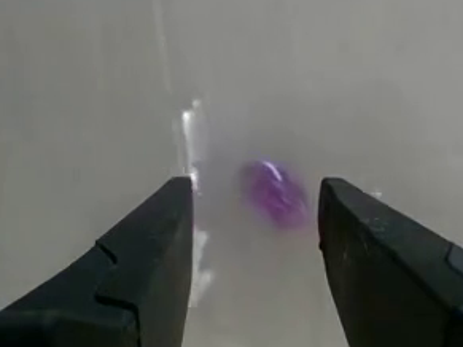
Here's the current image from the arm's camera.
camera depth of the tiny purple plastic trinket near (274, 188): 159 millimetres
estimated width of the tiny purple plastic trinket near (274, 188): 15 millimetres
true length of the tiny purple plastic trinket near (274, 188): 25 millimetres
